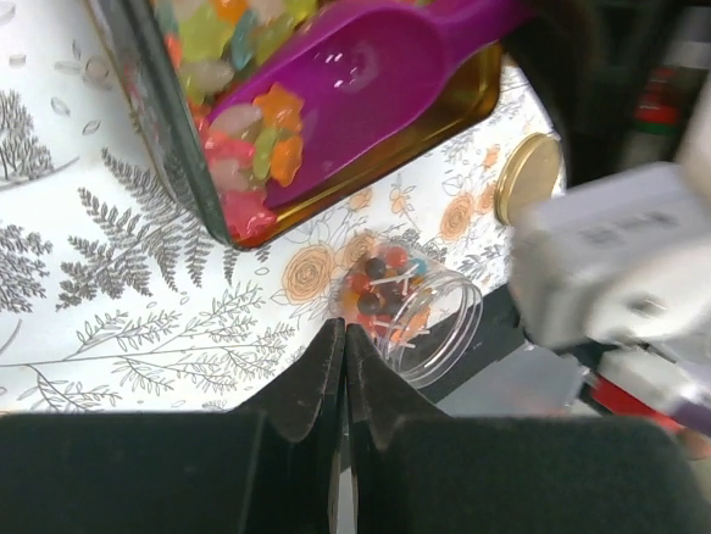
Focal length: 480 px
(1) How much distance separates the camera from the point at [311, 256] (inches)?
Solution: ~11.5 in.
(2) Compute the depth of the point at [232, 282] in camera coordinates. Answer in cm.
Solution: ~25.9 cm.
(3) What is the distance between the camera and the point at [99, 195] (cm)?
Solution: ~19.3 cm.
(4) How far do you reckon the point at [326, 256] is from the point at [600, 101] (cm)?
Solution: ~19.4 cm.
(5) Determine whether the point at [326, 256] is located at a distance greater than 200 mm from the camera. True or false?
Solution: True.
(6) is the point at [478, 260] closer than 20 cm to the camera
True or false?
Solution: False.
